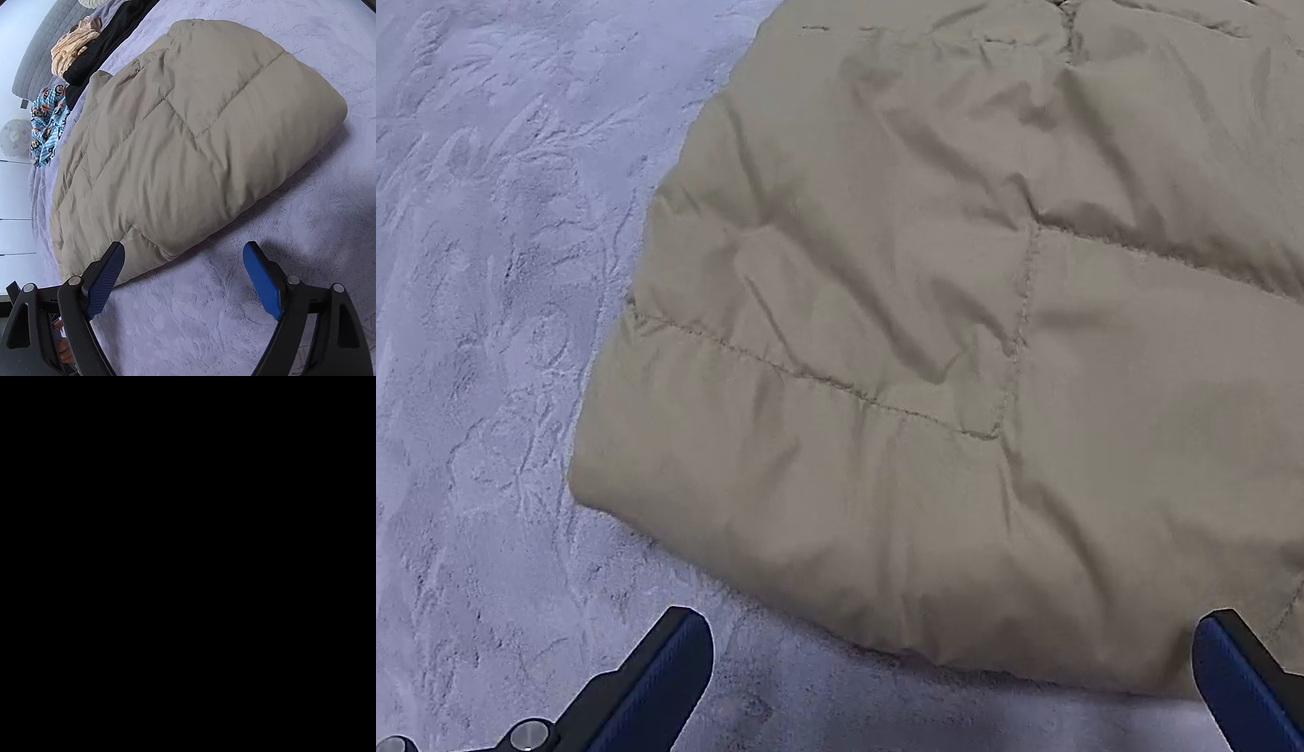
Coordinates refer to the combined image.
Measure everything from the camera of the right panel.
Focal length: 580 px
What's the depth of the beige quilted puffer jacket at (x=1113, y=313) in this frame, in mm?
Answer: approx. 117mm
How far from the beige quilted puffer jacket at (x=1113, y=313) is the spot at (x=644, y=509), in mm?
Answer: approx. 118mm
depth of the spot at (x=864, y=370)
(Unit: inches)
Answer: approx. 5.2in
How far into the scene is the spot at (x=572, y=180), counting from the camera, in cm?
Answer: approx. 21.3cm
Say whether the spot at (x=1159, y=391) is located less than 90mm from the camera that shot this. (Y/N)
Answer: N
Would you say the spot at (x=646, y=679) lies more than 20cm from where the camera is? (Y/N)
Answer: N
